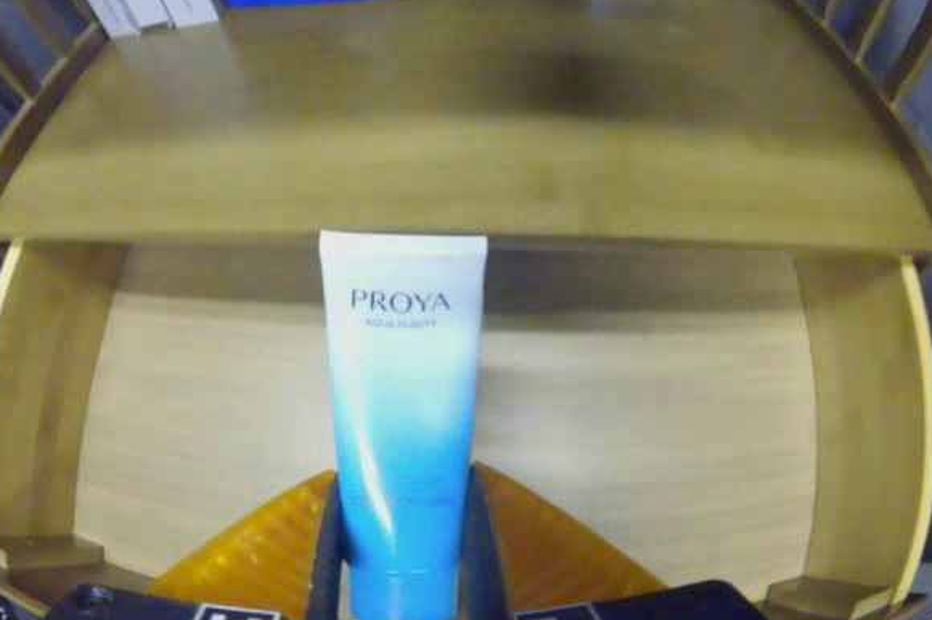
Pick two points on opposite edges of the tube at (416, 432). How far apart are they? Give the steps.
True size ≈ 3.3 cm
Opposite edges: (335, 429), (471, 434)
Apparent size = √((471 − 335)² + (434 − 429)²) = 136 px
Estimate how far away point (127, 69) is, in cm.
29.1
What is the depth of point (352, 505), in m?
0.12
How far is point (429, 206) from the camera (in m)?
0.20
